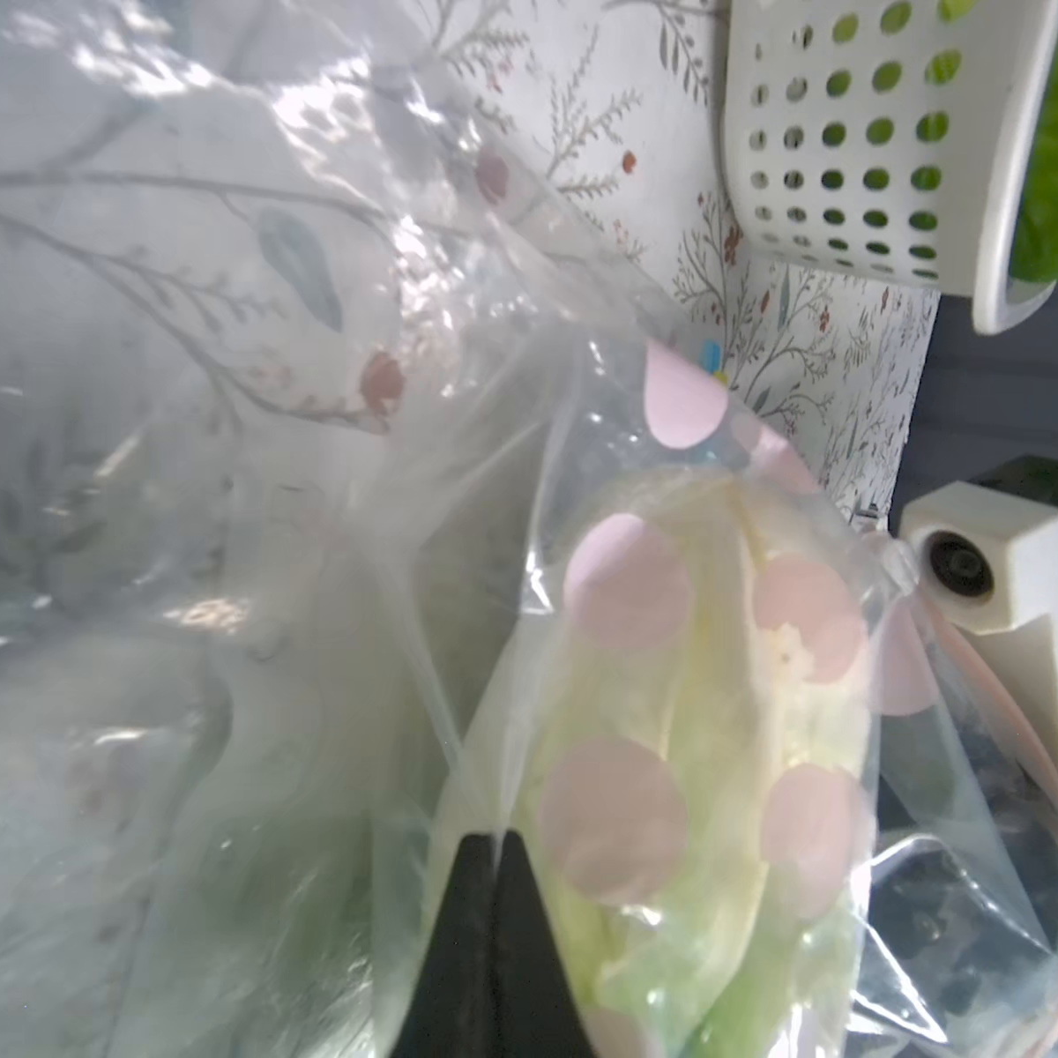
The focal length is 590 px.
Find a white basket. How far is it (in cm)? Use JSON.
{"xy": [872, 152], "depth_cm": 16.4}
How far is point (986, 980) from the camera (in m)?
0.160
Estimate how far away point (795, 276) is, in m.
0.286
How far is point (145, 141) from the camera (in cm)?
8.8
